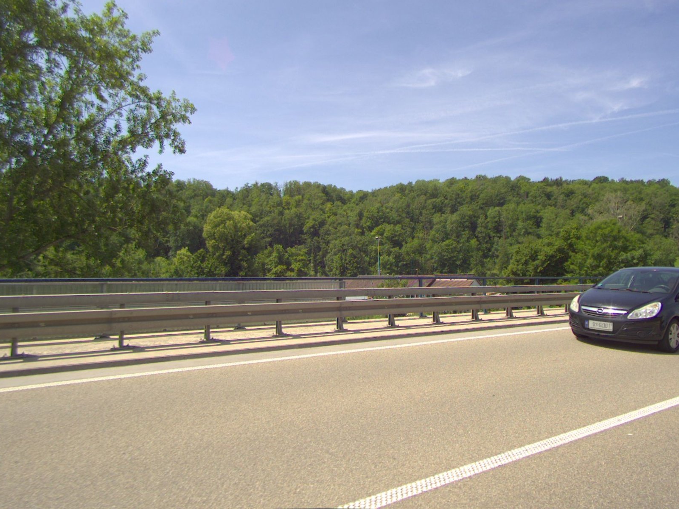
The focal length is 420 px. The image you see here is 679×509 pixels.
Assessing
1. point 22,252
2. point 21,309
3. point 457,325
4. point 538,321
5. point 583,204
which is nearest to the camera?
point 21,309

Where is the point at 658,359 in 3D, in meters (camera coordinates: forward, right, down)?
(6.48, 4.83, 1.54)

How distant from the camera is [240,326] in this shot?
8.09 meters

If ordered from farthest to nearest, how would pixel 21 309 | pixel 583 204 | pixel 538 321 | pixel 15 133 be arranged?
pixel 583 204 > pixel 15 133 > pixel 538 321 > pixel 21 309

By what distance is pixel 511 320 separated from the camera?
10114 mm

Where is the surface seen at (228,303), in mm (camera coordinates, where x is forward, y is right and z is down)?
(6973, -1868, 788)

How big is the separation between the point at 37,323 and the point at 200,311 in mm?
2211

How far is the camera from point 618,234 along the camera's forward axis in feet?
161

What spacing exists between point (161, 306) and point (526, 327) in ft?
24.0

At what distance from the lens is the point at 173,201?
21.7 meters

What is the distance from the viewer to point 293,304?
7.67 m

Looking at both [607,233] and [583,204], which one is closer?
[607,233]

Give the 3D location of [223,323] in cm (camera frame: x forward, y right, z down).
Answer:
(816, -229, 131)

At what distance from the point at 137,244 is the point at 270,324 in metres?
14.9

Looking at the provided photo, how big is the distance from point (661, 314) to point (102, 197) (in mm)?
20962

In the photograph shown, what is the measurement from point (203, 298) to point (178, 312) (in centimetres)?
59

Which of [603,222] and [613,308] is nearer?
[613,308]

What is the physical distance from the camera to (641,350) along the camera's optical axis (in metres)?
7.03

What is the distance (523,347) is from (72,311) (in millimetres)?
6998

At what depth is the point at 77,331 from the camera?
6831mm

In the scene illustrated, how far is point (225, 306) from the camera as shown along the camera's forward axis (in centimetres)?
696

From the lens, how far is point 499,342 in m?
7.32

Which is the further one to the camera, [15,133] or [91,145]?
[91,145]
